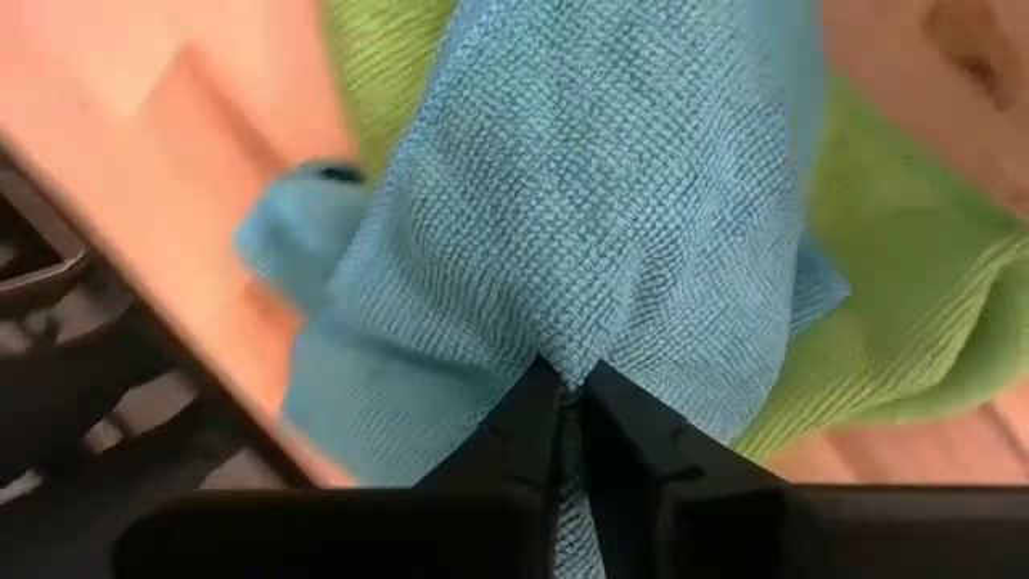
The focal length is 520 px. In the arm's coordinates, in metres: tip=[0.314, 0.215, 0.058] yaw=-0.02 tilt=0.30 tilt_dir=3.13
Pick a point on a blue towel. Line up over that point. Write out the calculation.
Blue towel: pixel (573, 232)
Going straight down, the gripper lands at: (615, 285)
Error right in the picture ~ -0.003 m
Error up in the picture ~ 0.030 m
Picture right, in the arm's axes = (cos(yaw), sin(yaw)) = (cos(-0.02), sin(-0.02)) = (1.000, -0.020)
Picture up, in the arm's axes = (-sin(yaw), cos(yaw)) = (0.020, 1.000)
Move = error right * picture right + error up * picture up = -0.003 * (1.000, -0.020) + 0.030 * (0.020, 1.000) = (-0.002, 0.030) m
Target = tip + move = (0.314, 0.215) + (-0.002, 0.030) = (0.312, 0.245) m
Distance to move = sqrt((-0.002)**2 + 0.030**2) = 0.030 m
Lined up before moving (within 0.02 m)? 0.030 >= 0.02, so no
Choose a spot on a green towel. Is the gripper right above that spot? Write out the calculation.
Green towel: pixel (909, 356)
Going straight down, the gripper lands at: (615, 285)
Error right in the picture ~ 0.075 m
Error up in the picture ~ -0.004 m
Picture right, in the arm's axes = (cos(yaw), sin(yaw)) = (cos(-0.02), sin(-0.02)) = (1.000, -0.020)
Picture up, in the arm's axes = (-sin(yaw), cos(yaw)) = (0.020, 1.000)
Move = error right * picture right + error up * picture up = 0.075 * (1.000, -0.020) + (-0.004) * (0.020, 1.000) = (0.075, -0.005) m
Target = tip + move = (0.314, 0.215) + (0.075, -0.005) = (0.389, 0.210) m
Distance to move = sqrt(0.075**2 + (-0.005)**2) = 0.075 m
Lined up (within 0.02 m)? 0.075 >= 0.02, so no
